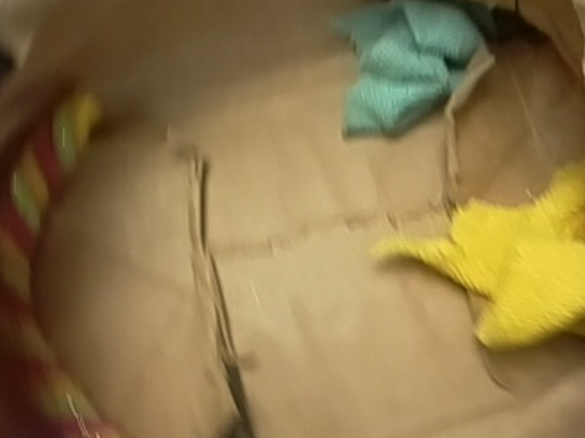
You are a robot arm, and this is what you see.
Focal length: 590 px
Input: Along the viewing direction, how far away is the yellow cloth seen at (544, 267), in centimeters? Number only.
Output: 19
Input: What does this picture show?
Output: A blurry view of a creased brown surface, like cardboard or paper, with a teal cloth and a yellow cloth on it and a colourful striped band along the left edge.
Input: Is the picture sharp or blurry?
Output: Blurry
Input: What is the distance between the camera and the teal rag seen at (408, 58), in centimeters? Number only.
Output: 24
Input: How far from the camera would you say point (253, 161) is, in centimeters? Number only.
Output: 26
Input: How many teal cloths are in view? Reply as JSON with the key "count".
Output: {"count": 1}
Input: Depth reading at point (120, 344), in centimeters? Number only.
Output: 24
